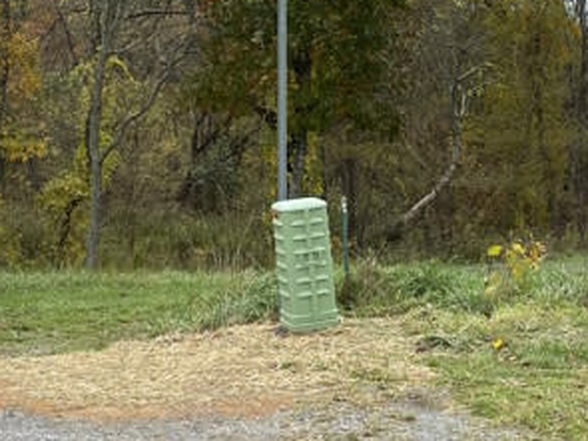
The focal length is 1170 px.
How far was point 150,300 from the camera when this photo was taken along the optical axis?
50.1 ft

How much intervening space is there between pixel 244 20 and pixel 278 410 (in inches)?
709

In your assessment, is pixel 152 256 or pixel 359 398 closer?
pixel 359 398

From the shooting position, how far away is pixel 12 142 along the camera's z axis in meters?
33.1

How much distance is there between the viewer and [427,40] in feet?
112

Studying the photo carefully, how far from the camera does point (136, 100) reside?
36187mm

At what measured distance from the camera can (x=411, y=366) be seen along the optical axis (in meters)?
8.36

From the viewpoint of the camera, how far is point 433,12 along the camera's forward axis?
34.0 meters

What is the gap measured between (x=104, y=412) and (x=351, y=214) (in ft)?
87.1

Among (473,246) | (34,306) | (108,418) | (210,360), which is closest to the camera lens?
(108,418)

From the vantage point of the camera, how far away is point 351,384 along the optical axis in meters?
7.96

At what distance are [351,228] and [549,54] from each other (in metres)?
9.84

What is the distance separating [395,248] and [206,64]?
8.66 m

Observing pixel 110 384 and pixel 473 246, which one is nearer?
pixel 110 384

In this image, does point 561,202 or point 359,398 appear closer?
point 359,398

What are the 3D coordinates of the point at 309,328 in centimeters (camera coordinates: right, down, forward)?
(14, 90, 994)

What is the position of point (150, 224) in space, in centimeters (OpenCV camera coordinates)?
(-437, 11, 3595)

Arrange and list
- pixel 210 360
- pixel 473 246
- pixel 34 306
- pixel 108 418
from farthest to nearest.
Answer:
pixel 473 246 → pixel 34 306 → pixel 210 360 → pixel 108 418

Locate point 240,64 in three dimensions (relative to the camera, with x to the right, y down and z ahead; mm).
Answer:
(-1161, -3356, 25222)

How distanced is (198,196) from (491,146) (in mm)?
9435

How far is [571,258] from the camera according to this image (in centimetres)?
2260

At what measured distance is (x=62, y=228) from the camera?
36.7 metres

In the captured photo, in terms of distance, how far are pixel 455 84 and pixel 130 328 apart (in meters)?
23.0
